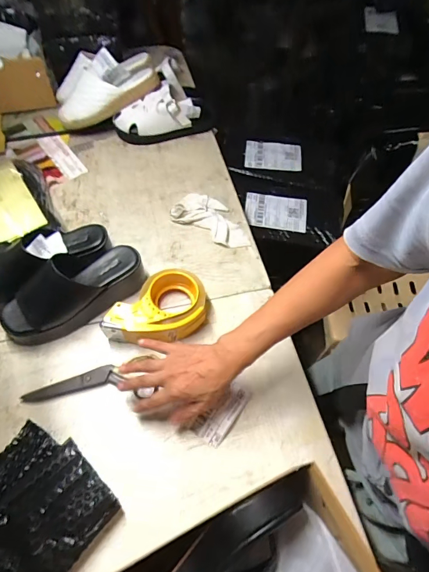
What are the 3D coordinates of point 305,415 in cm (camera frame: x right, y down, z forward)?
(13.5, 19.2, 51.0)

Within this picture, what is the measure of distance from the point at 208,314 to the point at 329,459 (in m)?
0.284

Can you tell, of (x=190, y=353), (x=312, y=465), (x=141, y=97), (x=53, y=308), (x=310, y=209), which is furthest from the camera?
(x=310, y=209)

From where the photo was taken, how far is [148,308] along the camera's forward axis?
21.00 inches

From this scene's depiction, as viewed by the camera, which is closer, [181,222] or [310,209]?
[181,222]

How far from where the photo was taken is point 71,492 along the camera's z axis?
0.429 meters

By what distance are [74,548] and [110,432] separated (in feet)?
0.446

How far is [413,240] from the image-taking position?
10.09 inches

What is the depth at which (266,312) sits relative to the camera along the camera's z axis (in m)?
0.421

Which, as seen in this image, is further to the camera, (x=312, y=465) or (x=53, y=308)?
(x=53, y=308)

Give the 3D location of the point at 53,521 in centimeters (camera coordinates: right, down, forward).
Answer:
(-19.3, 28.3, 41.4)

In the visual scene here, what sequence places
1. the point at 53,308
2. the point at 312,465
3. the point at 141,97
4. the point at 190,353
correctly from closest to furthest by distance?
1. the point at 312,465
2. the point at 190,353
3. the point at 53,308
4. the point at 141,97

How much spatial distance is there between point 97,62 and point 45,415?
2.276 feet

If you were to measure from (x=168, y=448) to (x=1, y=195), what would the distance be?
532mm

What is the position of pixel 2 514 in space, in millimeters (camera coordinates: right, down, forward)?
(-256, 276, 417)

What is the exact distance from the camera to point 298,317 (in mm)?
407

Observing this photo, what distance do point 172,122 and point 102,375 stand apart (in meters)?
0.571

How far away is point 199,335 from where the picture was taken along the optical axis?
1.885 ft

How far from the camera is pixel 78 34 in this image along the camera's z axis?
785mm

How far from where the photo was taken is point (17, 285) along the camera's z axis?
21.04 inches

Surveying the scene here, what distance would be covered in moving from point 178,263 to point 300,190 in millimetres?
448

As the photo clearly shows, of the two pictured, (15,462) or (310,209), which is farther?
(310,209)

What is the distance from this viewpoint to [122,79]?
0.763 metres
